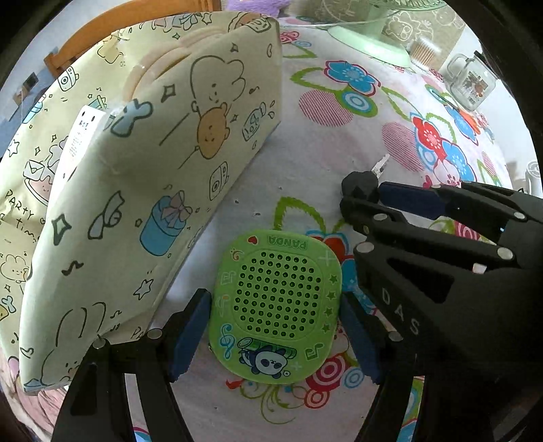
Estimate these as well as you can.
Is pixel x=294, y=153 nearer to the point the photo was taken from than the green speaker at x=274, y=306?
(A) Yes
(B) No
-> B
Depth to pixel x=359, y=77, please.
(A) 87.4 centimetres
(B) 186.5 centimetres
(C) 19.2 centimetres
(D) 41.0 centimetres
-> C
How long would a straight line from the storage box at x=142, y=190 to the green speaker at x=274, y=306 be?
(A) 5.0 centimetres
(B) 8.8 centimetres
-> B
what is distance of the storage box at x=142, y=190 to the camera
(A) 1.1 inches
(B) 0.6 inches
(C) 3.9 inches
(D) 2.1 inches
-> D
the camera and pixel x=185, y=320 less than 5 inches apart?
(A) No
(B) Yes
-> B
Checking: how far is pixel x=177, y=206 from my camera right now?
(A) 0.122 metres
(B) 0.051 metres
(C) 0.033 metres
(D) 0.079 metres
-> D
